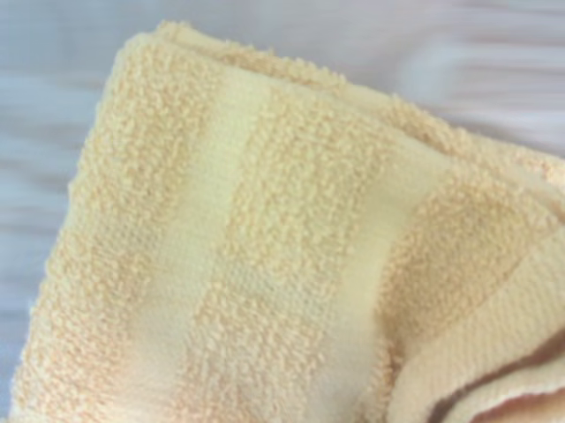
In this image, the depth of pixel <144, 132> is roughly 155 millimetres.
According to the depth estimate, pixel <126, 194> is 156 millimetres from the camera.
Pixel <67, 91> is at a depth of 159 millimetres.
